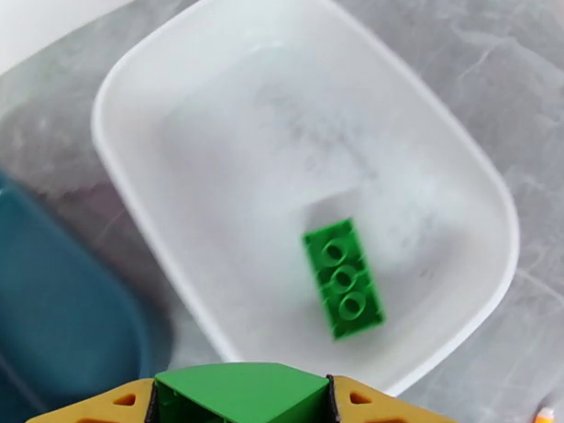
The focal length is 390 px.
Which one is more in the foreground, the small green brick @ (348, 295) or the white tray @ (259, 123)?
Going with the small green brick.
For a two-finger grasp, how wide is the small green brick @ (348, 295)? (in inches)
I'd estimate 1.2 inches.
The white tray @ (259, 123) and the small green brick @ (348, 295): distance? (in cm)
They're about 12.9 centimetres apart.
